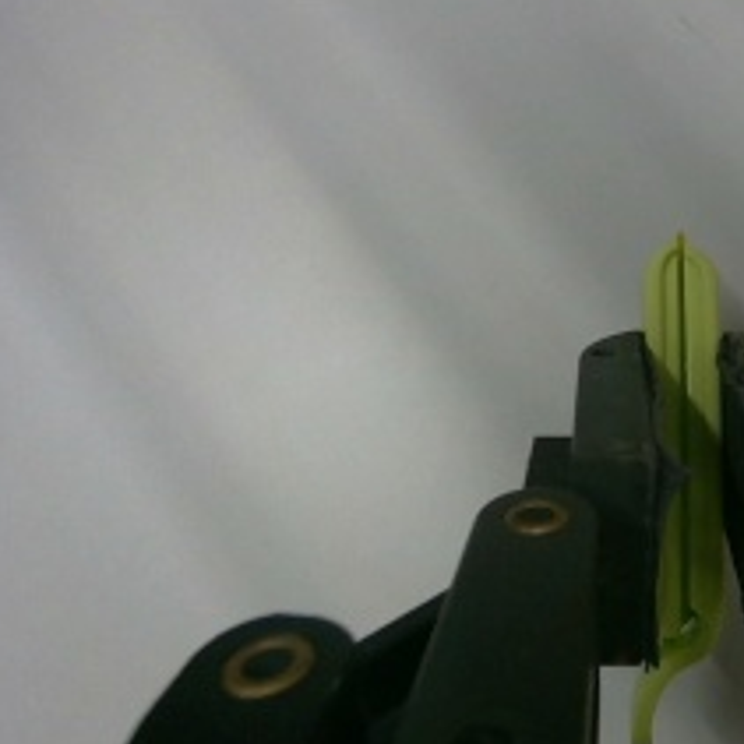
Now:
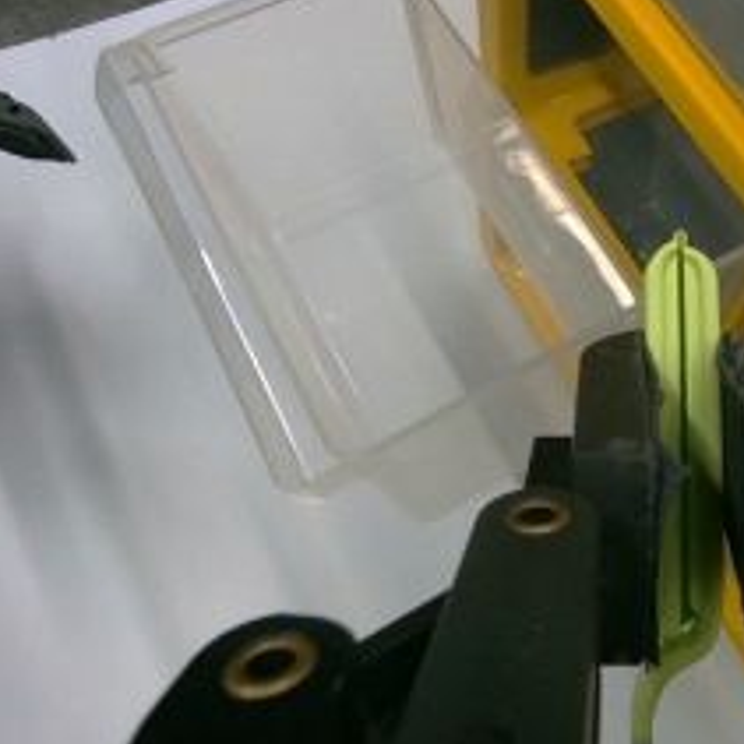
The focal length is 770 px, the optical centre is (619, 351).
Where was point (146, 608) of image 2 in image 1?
[56, 282]
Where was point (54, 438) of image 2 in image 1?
out of view
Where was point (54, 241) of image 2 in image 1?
out of view
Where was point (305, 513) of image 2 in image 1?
[354, 68]
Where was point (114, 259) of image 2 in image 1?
out of view
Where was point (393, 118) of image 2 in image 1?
out of view
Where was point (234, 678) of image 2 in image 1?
on the gripper
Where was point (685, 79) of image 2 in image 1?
out of view
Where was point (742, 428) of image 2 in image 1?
on the gripper
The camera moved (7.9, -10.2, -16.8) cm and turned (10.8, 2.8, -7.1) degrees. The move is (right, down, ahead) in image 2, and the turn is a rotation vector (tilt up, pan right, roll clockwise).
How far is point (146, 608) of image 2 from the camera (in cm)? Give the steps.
In image 1: (56, 282)
Lens distortion: small
With the camera's turn undone = (56, 282) rotated by (-10.8, -2.8, 7.1) degrees = (5, 354)
Shift in y = 354 - 608 = -254 px
Pixels from centre = 354 - 351 = 3 px
Depth = (focal length * move down - pixels from centre * move ahead) / shift = (770 * (-10.2) - 3 * (-16.8)) / (-254) = (-7854 - (-50.4)) / (-254) = -7803.6 / (-254) = 30.7 cm
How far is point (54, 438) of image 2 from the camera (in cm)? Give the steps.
In image 1: out of view, so can't triangulate
Depth by eye ~ 32.6 cm
